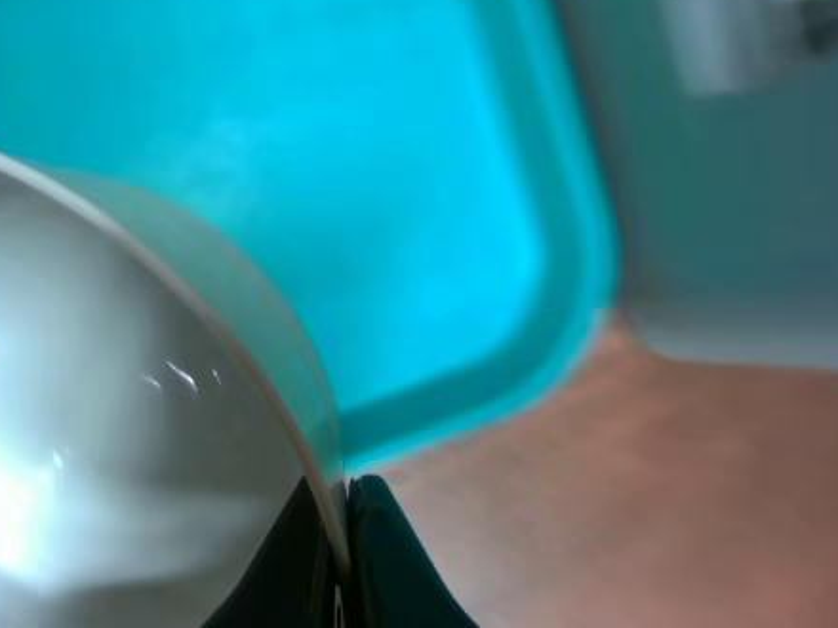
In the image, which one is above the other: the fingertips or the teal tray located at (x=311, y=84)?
the teal tray located at (x=311, y=84)

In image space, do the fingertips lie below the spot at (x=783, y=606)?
no

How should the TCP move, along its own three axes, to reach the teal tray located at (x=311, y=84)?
left by 9 millimetres, up by 46 millimetres and forward by 120 millimetres

